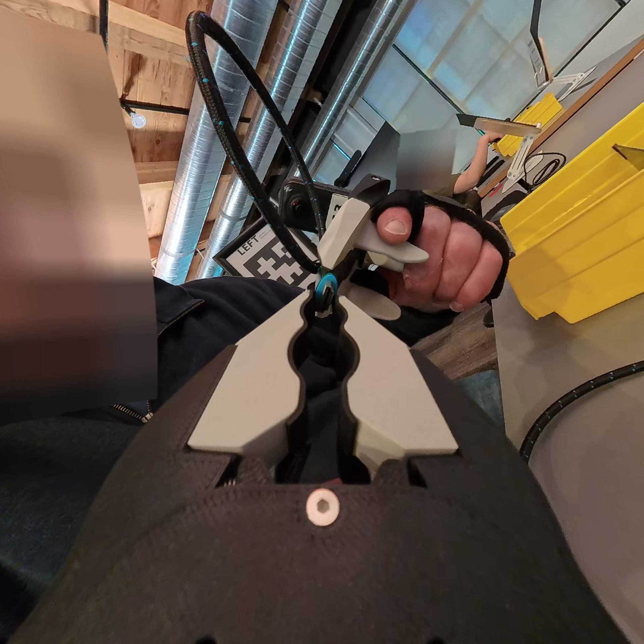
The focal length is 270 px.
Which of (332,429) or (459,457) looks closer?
(459,457)

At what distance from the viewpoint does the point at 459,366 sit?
1769 millimetres

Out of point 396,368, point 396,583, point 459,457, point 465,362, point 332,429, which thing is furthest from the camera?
point 465,362

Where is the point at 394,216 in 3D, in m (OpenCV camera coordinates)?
(0.044, -0.064, 0.163)

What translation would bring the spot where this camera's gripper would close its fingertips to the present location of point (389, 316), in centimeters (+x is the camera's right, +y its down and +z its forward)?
(4.6, 1.1, 3.1)

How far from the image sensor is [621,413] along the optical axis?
0.642 ft

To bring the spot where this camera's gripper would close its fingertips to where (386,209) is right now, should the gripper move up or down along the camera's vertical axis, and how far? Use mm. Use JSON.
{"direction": "up", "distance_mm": 56}

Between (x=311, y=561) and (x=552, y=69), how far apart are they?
5437 millimetres

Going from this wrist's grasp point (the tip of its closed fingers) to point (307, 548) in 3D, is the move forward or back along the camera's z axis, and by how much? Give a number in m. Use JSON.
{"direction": "back", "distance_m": 0.108}

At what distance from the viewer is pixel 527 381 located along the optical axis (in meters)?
0.286

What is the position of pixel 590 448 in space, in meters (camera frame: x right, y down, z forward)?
(0.193, 0.091, 0.194)

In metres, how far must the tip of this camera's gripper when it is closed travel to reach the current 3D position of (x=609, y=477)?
0.219

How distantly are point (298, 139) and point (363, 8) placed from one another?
1.700m

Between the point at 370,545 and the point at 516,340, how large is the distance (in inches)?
15.31

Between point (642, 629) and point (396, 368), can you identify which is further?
point (642, 629)

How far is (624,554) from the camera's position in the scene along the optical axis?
145 millimetres

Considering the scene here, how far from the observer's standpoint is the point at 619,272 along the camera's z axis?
0.249 metres

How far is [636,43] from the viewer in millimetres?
1079

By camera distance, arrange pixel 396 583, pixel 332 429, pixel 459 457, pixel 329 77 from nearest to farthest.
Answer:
pixel 396 583 → pixel 459 457 → pixel 332 429 → pixel 329 77

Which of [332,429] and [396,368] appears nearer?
[396,368]

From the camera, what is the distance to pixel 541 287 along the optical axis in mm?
281

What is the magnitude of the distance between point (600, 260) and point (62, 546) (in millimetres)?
492

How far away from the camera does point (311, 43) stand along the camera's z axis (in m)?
2.622

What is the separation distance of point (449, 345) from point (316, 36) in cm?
316.2

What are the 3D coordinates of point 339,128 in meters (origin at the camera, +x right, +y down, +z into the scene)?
(0.296, -3.193, 4.462)

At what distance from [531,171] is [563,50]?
13.435ft

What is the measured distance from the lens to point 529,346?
322mm
